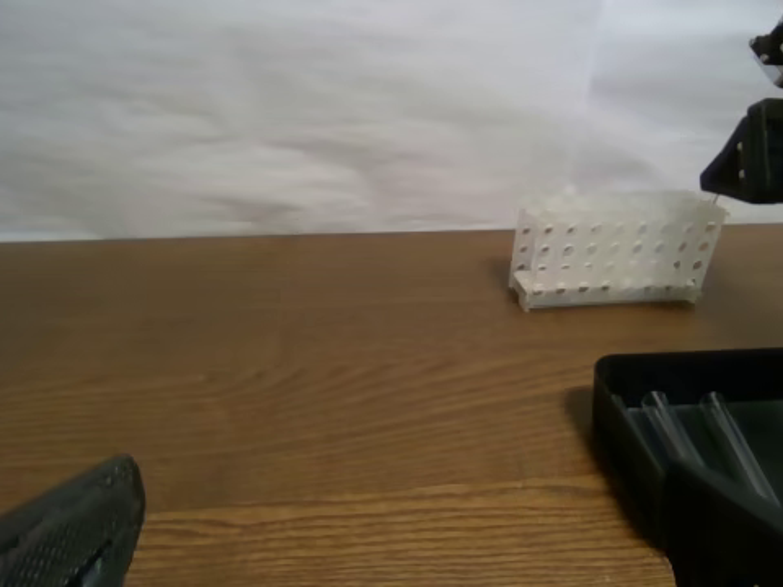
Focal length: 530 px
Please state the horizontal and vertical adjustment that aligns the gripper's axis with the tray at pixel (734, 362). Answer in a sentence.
You'd move 22.0 centimetres right and 13.2 centimetres down.
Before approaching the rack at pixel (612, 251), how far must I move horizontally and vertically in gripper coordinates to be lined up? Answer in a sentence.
Move 17.1 centimetres right and 10.5 centimetres down.
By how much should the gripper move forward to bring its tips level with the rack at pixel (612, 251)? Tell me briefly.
38.5 centimetres more.
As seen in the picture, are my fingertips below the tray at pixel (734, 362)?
Yes.
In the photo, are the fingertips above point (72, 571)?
Yes.
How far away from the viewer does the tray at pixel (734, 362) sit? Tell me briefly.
Somewhere near 36.6 centimetres.
